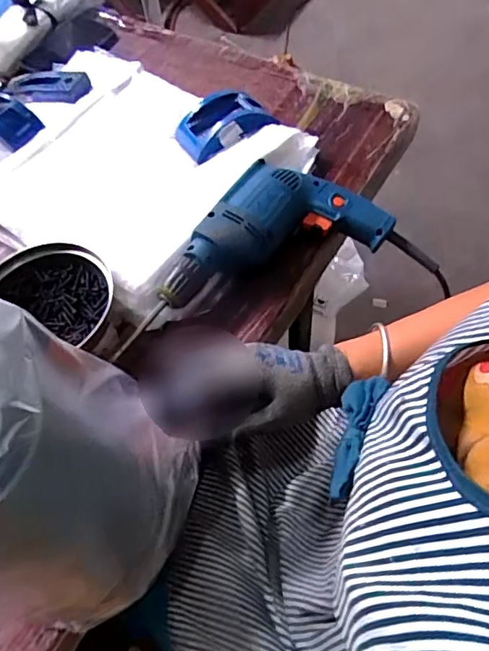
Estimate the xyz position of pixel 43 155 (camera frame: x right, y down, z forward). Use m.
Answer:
(-0.268, -0.228, 0.703)

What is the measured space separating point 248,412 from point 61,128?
0.503 m

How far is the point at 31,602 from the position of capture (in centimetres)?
37.1

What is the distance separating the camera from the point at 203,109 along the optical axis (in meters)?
0.663

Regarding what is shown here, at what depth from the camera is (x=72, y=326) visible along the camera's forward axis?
53.4 centimetres

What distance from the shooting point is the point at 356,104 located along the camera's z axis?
72.4cm

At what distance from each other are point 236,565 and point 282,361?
0.714 ft

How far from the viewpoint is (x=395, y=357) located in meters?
0.439

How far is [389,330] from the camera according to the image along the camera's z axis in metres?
0.468

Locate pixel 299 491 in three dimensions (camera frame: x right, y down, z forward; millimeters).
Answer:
(58, 171, 534)

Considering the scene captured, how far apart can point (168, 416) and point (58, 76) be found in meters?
0.590

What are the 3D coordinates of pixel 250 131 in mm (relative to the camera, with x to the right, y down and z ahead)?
(9, -245, 657)

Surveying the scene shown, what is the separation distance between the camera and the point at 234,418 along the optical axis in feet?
1.411

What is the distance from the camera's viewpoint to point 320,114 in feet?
2.365

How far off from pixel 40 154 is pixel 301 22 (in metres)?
1.578

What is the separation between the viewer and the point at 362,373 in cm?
44.4

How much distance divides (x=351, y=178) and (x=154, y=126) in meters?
0.289

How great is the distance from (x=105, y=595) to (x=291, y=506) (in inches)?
8.04
